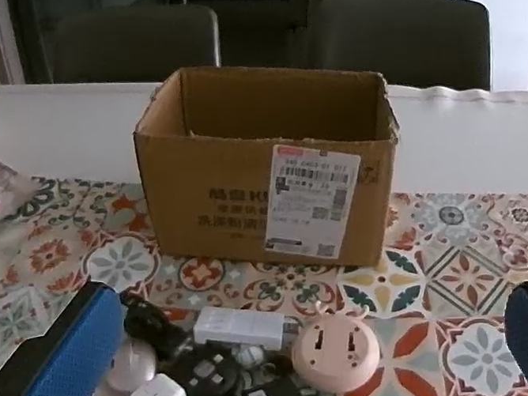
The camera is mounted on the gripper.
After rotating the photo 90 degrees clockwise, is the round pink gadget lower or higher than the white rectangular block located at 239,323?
lower

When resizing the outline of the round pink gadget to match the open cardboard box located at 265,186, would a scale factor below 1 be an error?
yes

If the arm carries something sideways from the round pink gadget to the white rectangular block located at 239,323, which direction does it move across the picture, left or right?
left

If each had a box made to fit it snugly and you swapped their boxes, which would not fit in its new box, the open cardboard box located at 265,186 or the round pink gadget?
the open cardboard box

